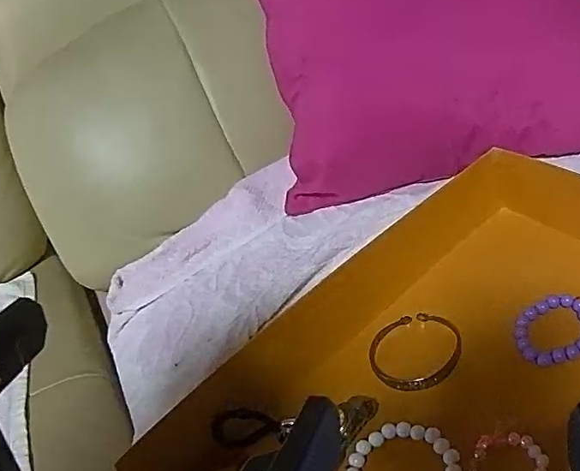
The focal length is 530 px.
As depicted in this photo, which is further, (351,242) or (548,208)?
(351,242)

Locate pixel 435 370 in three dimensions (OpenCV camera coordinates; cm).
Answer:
(9.1, 8.7, 32.1)

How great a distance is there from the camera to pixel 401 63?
46.0 centimetres

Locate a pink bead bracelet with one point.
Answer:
(506,468)

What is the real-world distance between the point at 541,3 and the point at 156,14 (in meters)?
0.427

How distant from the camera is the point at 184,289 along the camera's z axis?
502mm

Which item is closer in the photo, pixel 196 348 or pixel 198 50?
pixel 196 348

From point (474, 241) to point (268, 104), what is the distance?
0.280 metres

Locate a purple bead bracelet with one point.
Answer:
(558,330)

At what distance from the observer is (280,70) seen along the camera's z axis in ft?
1.668

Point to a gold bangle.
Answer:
(416, 352)

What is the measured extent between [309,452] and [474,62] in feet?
1.443

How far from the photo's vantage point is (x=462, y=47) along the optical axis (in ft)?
1.492

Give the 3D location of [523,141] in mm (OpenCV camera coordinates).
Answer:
(215, -91, 453)

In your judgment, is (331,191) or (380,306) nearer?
(380,306)

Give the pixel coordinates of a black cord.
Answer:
[239, 426]

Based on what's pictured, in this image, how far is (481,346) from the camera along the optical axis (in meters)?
0.321

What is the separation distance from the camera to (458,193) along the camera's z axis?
38.2 centimetres

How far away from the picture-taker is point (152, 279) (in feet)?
1.728

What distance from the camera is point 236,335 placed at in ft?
1.381

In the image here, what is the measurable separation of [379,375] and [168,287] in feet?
0.855
